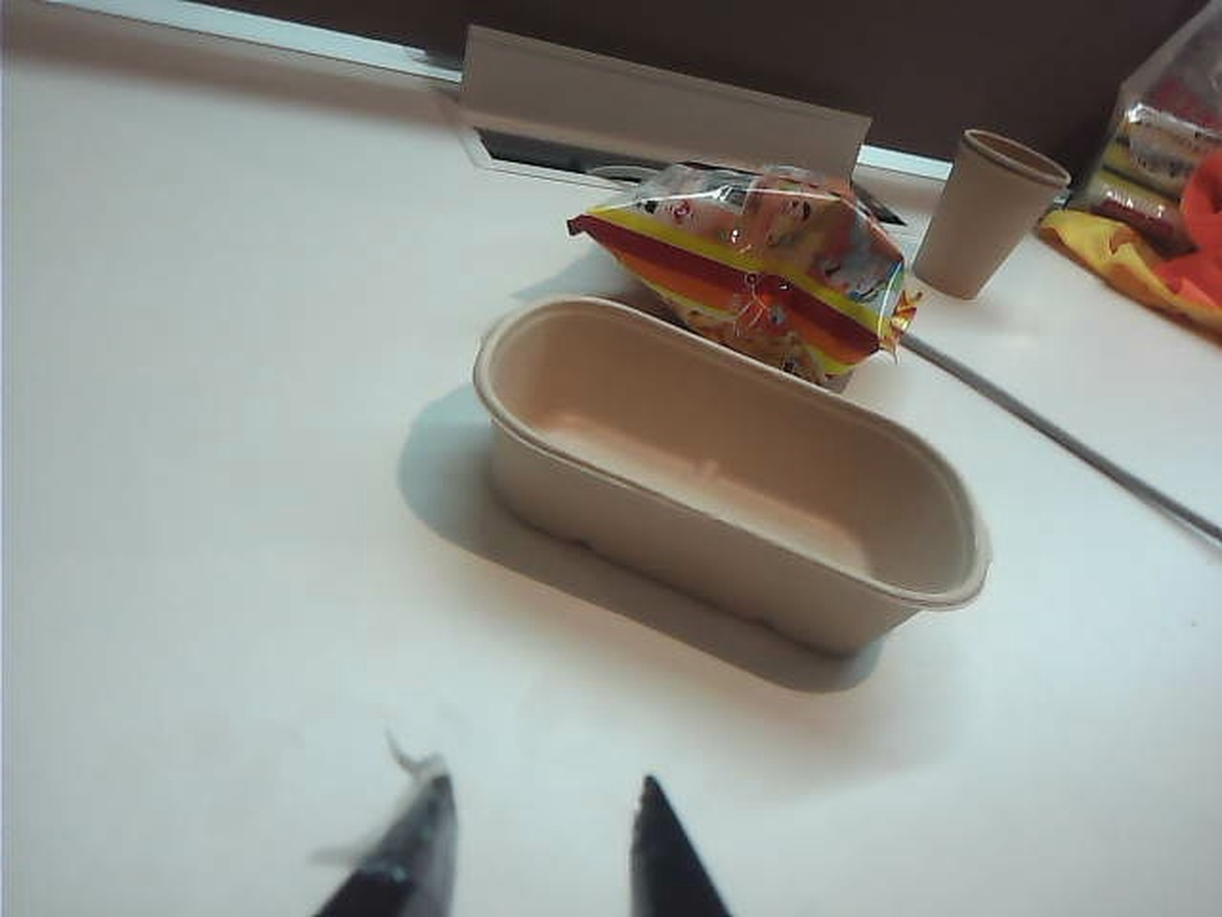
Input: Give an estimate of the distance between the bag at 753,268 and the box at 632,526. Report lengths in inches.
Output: 7.1 inches
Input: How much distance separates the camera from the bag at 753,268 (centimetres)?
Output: Depth: 41.4 centimetres.
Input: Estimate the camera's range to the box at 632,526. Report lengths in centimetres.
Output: Close to 28.7 centimetres.
